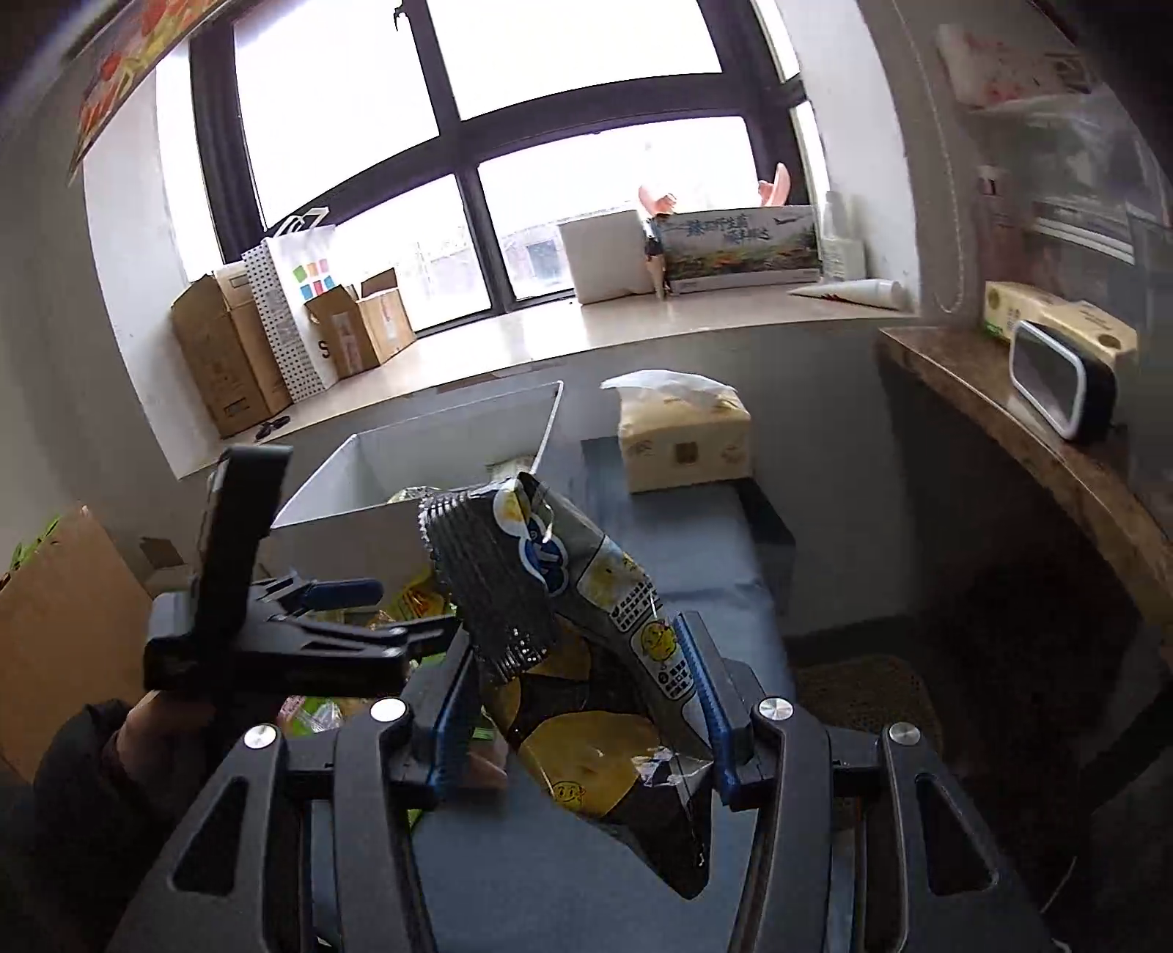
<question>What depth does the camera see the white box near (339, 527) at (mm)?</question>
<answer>Its depth is about 355 mm.</answer>
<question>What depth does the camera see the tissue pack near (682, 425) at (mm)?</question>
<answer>Its depth is about 430 mm.</answer>
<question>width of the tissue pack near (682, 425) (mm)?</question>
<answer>I'd estimate 134 mm.</answer>
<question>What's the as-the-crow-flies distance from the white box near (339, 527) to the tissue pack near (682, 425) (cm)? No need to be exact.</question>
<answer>Approximately 33 cm.</answer>
